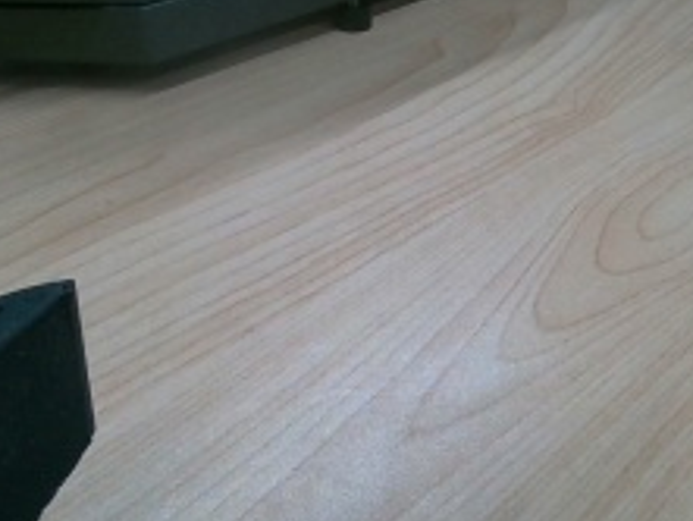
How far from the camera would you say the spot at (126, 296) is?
0.145 m
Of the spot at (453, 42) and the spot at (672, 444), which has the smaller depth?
The spot at (672, 444)
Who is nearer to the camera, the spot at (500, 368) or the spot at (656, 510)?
The spot at (656, 510)
